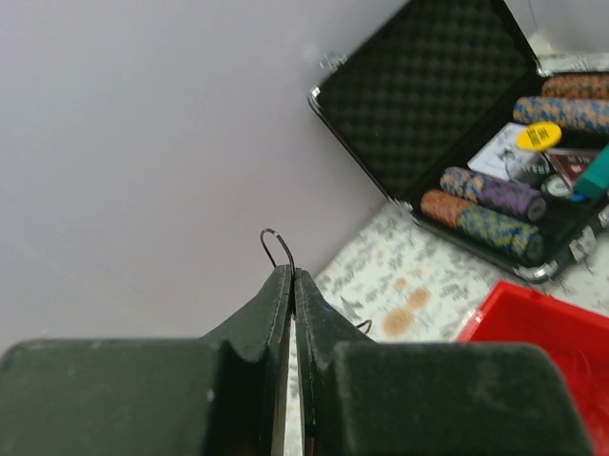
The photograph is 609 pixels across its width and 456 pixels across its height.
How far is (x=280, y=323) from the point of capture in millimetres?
88

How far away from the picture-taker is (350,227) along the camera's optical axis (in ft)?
2.040

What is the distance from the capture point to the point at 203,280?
1.775 ft

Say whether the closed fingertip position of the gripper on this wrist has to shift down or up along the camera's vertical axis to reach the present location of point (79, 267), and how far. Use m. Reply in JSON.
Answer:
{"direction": "down", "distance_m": 0.027}

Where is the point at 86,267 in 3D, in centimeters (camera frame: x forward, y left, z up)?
(46.9, 26.7, -4.6)

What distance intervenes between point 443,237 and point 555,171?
0.496 ft

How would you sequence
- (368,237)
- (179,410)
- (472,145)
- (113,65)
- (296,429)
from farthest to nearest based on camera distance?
1. (368,237)
2. (472,145)
3. (113,65)
4. (296,429)
5. (179,410)

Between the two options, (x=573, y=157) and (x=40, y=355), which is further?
(x=573, y=157)

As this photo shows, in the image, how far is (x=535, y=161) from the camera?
1.516 ft

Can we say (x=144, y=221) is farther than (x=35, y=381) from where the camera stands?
Yes

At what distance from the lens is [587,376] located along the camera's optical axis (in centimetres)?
30.8

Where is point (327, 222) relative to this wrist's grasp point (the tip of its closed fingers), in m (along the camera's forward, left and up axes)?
(0.451, -0.051, 0.032)

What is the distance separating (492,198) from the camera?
444 millimetres

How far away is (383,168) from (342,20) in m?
0.209

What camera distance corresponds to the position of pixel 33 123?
0.399m

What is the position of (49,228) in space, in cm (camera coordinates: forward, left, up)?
(43.8, 29.3, 0.4)

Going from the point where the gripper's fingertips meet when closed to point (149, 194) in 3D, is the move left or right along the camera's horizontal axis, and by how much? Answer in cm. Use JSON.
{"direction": "left", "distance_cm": 18.5}

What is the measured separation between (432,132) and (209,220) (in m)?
0.342

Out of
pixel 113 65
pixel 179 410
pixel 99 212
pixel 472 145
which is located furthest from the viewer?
pixel 472 145

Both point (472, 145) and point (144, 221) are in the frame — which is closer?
point (144, 221)

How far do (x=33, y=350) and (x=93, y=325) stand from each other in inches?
21.22

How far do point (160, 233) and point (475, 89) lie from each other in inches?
19.27

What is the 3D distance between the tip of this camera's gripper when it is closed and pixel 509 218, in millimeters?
357

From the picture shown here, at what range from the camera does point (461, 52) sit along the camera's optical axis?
52.2 cm

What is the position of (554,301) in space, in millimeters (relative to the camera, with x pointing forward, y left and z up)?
(292, -204, -56)

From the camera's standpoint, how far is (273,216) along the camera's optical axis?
555 mm

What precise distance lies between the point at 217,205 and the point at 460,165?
1.140ft
